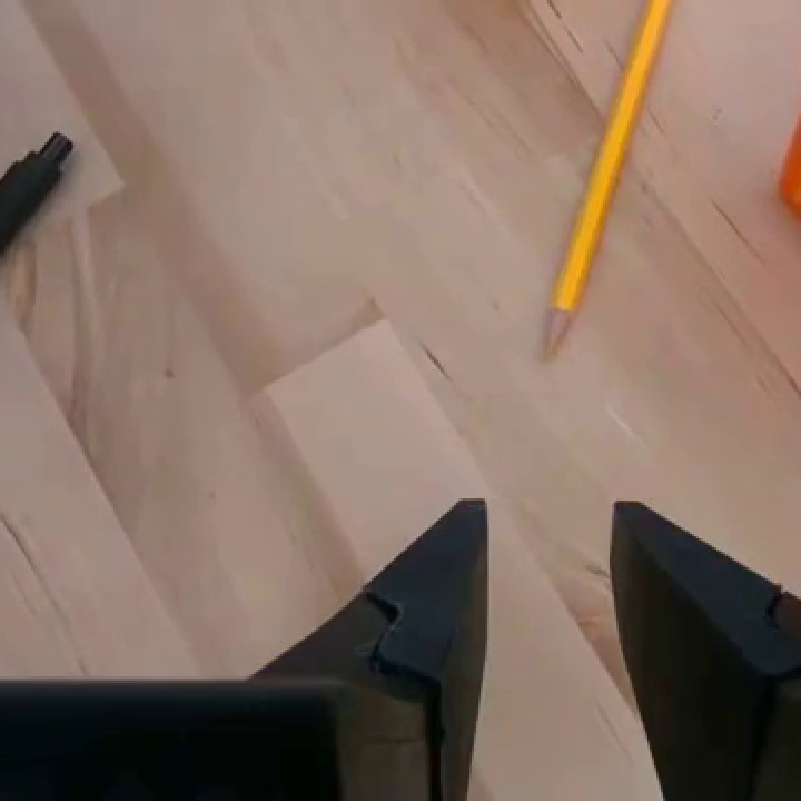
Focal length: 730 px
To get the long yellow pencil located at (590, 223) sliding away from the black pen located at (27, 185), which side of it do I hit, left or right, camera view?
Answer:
left
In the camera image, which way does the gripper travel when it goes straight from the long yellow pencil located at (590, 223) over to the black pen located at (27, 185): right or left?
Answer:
left
